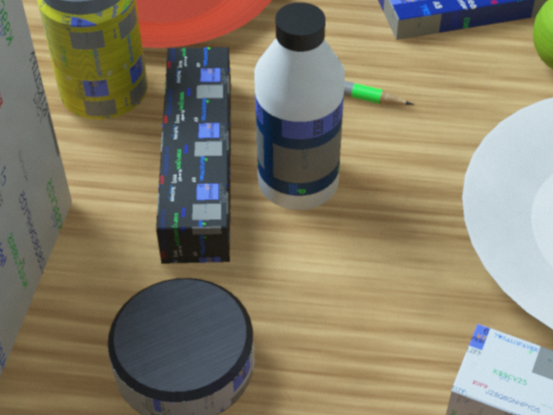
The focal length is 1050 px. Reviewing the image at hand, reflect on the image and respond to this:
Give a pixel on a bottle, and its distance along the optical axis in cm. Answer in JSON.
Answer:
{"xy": [299, 111], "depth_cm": 64.3}

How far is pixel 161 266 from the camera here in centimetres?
68.8

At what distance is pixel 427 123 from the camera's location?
0.768 m

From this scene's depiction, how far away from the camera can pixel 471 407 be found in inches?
23.31

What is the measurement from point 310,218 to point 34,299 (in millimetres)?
189

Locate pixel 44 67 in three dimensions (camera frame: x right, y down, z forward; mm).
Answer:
(-177, -107, 808)

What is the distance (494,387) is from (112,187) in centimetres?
30.0

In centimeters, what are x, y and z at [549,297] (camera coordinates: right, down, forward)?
(17.2, 5.7, 65.4)

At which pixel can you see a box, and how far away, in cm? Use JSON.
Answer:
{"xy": [196, 157], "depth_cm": 69.7}

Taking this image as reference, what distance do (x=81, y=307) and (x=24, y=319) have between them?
0.036 metres

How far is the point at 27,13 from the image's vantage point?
84.8 centimetres

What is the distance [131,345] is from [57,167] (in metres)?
0.142

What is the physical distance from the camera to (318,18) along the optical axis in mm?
622

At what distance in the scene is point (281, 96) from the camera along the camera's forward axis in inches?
25.14

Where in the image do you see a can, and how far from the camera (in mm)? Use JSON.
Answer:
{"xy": [182, 350], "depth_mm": 606}

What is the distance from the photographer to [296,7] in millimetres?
628

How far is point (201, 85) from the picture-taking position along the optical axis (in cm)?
74.0
